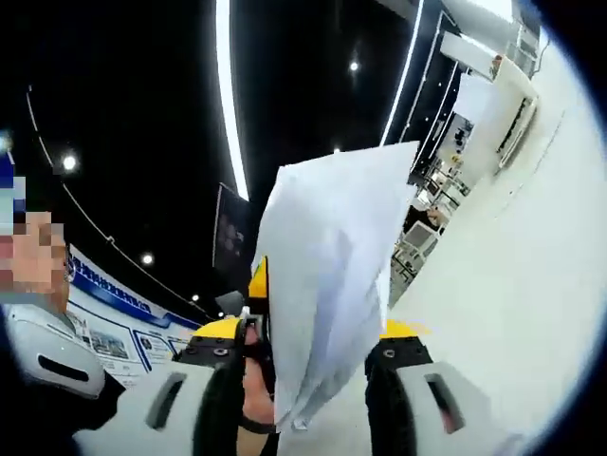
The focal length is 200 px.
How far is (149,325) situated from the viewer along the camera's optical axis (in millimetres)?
1683

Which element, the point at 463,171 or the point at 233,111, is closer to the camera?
the point at 233,111

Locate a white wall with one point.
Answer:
(512, 285)

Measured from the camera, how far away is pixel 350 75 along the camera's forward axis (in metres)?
2.276

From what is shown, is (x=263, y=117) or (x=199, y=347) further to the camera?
(x=263, y=117)

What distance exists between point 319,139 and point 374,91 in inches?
56.07

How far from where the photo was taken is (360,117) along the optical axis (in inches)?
120.21

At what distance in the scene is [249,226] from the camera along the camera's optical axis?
0.827 meters

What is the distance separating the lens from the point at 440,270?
43.8 cm

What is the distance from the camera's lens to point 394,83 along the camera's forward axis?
2.765 metres

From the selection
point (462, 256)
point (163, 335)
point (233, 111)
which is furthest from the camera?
point (163, 335)

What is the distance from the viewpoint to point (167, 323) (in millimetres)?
2212

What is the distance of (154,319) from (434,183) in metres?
4.750

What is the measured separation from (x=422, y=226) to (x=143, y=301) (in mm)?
4063

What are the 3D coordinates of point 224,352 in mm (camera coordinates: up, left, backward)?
(-53, 35, -70)

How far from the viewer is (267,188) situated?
2.997 m

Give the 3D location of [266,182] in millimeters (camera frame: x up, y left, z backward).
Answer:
(717, 561, -2903)

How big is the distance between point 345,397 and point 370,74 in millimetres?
3739
